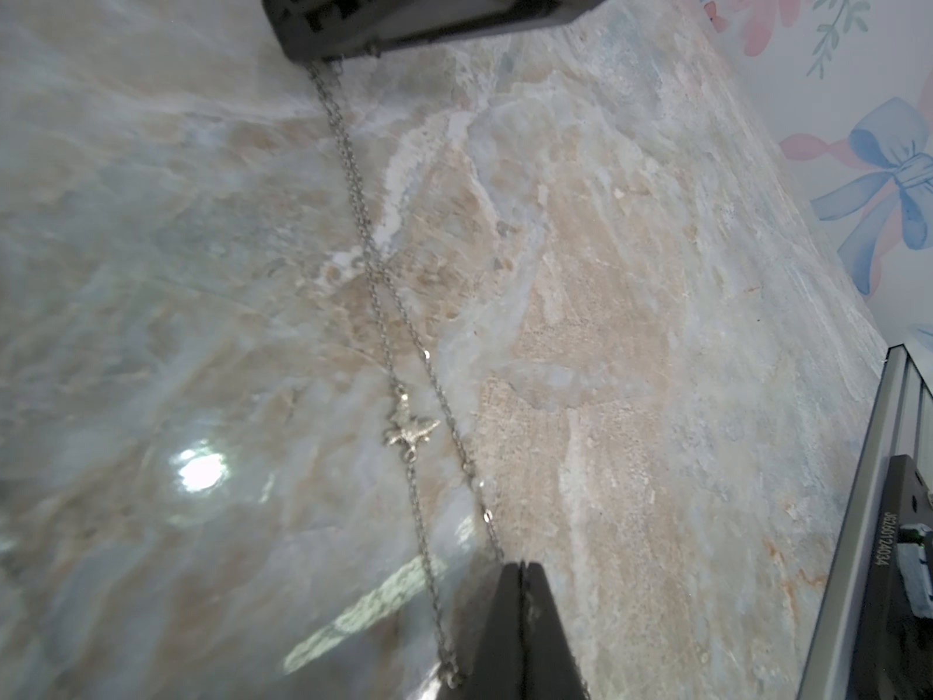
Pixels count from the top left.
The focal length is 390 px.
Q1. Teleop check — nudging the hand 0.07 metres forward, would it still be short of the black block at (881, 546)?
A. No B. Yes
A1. B

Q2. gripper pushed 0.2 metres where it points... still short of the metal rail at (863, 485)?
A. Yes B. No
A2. B

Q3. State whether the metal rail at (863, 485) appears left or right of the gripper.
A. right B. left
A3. A

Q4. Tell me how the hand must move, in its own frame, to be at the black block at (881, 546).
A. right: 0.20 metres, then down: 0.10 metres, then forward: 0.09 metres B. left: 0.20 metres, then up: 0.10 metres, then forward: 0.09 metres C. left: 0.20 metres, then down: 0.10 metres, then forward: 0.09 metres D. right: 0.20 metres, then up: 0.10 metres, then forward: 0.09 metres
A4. A

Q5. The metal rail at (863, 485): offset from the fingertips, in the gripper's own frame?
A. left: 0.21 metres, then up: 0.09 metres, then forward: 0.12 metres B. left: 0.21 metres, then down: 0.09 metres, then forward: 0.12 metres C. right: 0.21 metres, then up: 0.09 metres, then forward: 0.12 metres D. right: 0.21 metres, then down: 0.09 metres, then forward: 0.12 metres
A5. D

